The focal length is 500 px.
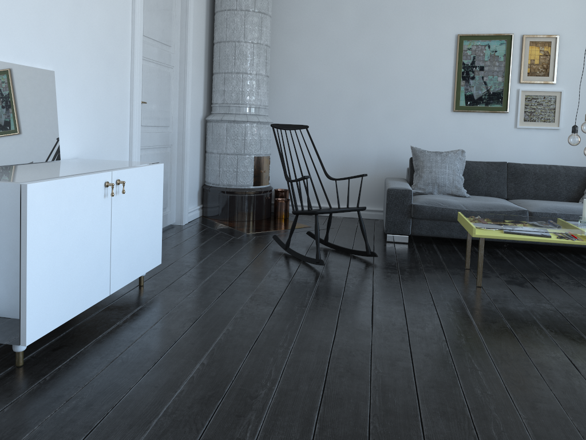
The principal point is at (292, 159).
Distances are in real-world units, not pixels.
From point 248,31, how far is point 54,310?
12.0ft

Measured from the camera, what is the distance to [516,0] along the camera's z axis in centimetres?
523

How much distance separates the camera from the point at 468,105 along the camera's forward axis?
5.37 metres

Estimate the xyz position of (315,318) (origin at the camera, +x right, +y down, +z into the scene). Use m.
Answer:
(0.11, 0.82, 2.59)

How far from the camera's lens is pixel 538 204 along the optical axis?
14.5 ft

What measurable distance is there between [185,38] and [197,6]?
1.51 feet

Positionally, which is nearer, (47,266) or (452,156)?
(47,266)

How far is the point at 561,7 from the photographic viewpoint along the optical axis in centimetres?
516

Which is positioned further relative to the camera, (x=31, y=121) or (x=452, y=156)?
(x=452, y=156)

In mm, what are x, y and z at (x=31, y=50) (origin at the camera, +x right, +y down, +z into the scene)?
(-1376, -574, 2655)

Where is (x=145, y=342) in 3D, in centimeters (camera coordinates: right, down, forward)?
(-66, 81, 224)

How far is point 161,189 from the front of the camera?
301 cm

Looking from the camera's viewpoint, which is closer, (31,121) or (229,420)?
(229,420)

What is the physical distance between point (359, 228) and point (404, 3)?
245 cm

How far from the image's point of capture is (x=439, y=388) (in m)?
1.93

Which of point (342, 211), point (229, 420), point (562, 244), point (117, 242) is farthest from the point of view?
point (562, 244)

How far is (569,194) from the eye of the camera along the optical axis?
4.82m

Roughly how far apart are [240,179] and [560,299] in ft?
10.1

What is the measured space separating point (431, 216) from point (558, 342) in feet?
6.42

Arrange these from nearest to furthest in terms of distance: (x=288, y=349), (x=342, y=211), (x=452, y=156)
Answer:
(x=288, y=349), (x=342, y=211), (x=452, y=156)

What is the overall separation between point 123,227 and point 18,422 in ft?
3.56

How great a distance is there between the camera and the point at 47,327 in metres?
2.01

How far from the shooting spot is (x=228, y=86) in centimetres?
514
